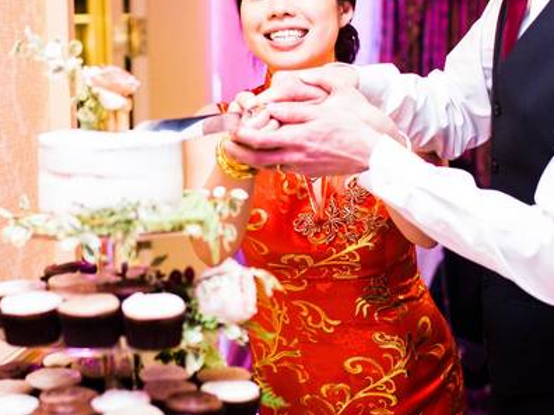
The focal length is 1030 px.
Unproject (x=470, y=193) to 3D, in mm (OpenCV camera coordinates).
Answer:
(273, -20, 1442)

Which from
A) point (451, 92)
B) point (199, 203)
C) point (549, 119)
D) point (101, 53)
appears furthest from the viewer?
point (101, 53)

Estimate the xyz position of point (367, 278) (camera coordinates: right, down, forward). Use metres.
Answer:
(0.19, 0.15, 2.13)

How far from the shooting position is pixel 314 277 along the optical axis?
2150 millimetres

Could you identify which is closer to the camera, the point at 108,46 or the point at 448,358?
the point at 448,358

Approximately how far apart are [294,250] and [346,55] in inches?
22.3

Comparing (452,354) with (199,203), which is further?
(452,354)

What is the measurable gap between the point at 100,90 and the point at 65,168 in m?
0.16

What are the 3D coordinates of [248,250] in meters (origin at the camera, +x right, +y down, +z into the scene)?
(-0.06, 0.09, 2.25)

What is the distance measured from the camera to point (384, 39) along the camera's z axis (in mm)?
7946

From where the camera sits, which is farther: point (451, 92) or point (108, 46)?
point (108, 46)

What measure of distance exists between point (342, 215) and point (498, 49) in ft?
1.79

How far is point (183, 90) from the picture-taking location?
4715mm

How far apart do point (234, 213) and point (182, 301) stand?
117 millimetres

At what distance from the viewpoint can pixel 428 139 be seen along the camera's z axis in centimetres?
203

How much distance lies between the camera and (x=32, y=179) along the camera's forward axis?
2102 millimetres

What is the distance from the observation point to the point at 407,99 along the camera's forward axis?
6.48 ft

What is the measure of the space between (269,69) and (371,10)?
234 inches

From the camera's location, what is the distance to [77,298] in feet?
3.92

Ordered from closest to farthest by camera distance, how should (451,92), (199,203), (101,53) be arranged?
1. (199,203)
2. (451,92)
3. (101,53)

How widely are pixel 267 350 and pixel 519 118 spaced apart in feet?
2.69

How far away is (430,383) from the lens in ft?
6.97

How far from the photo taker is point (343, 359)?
82.7 inches
